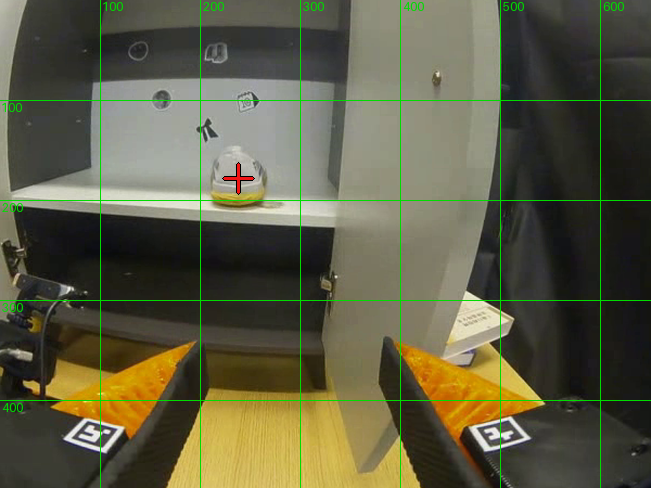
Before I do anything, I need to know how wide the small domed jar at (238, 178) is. Roughly 6.6 centimetres.
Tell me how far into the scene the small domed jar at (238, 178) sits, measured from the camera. Roughly 39.5 centimetres.
